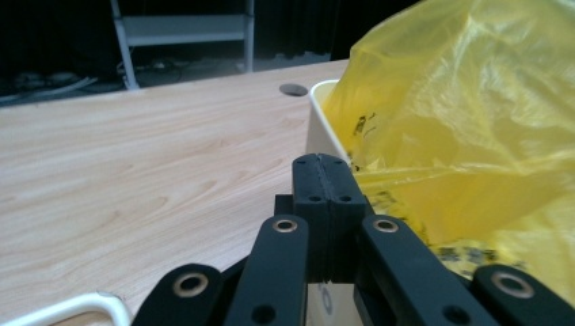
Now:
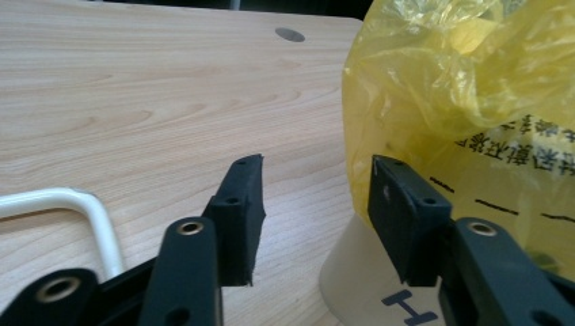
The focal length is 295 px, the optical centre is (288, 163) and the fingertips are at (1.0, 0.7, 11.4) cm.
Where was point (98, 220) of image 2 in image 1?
[119, 323]
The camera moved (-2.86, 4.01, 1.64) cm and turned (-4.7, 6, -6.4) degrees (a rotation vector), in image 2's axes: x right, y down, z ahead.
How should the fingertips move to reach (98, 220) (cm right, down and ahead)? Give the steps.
In image 1: (119, 323)
Lens distortion: small
With the camera's turn undone = (119, 323) rotated by (4.7, -6, 6.4) degrees = (66, 281)
Parallax in y = 281 - 220 = 61 px
Pixels from centre = 281 - 163 = 118 px
Depth = (focal length * move down - pixels from centre * move ahead) / parallax = (295 * 4.01 - 118 * 1.64) / 61 = (1182.95 - 193.52) / 61 = 989.43 / 61 = 16.2 cm
Right of the camera = (x - centre x) * depth / focal length = (98 - 288) * 16.2 / 295 = -10.4 cm
Down from the camera = (y - centre y) * depth / focal length = (220 - 163) * 16.2 / 295 = 3.1 cm
Offset = (right, down, depth) - fingertips = (-10.4, 3.1, 16.2) - (1.0, 0.7, 11.4) = (-11.4, 2.4, 4.8) cm
Between the fingers? no
